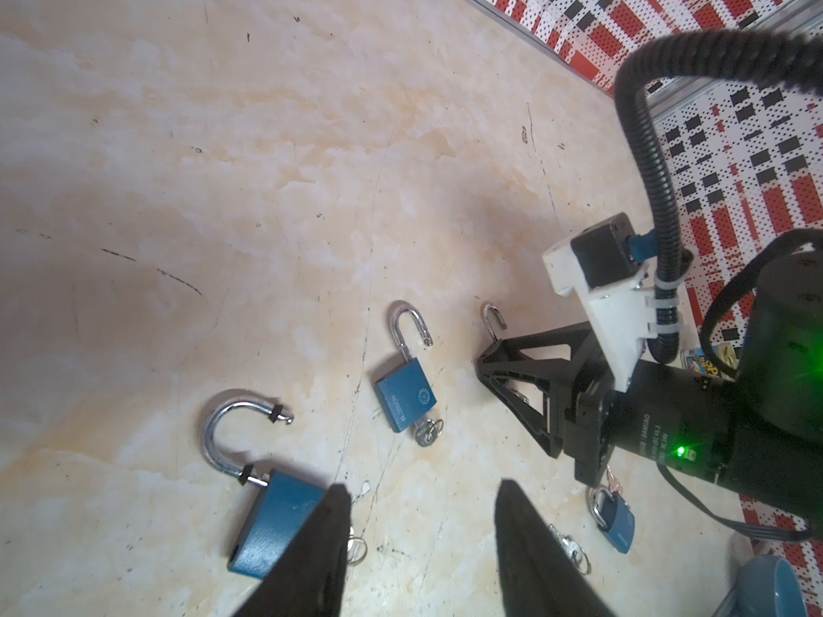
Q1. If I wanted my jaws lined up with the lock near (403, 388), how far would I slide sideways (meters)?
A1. 0.011 m to the left

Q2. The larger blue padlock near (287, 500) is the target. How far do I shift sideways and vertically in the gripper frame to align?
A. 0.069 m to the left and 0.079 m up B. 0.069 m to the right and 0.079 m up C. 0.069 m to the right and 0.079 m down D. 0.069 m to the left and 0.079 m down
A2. D

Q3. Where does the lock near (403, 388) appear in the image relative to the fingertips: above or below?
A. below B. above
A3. B

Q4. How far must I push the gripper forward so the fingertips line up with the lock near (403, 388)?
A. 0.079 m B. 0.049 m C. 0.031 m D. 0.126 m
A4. D

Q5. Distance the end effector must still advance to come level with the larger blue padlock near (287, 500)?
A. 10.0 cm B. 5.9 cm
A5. B

